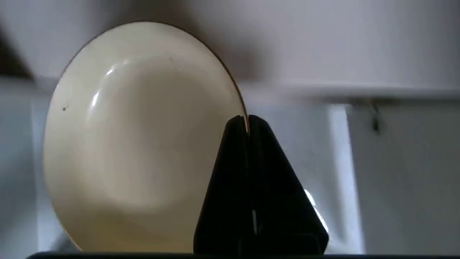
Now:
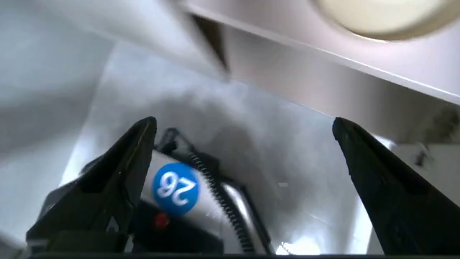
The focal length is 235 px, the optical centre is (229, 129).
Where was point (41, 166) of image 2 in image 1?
out of view
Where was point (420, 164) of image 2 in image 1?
[376, 128]
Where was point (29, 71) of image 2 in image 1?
out of view
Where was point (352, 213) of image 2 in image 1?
[335, 181]
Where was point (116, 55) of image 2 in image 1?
[35, 115]
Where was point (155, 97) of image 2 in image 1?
hidden
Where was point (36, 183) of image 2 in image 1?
out of view
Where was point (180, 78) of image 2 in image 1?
hidden
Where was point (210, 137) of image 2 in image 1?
hidden
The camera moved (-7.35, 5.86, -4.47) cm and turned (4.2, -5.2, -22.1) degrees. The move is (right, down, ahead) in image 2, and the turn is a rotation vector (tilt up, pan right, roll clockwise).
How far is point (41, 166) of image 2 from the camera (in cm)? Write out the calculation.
Match in image 1: out of view, so can't triangulate
Depth by eye ≈ 71.1 cm
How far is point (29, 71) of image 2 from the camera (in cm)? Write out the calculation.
Match in image 1: out of view, so can't triangulate
Depth by eye ≈ 55.2 cm
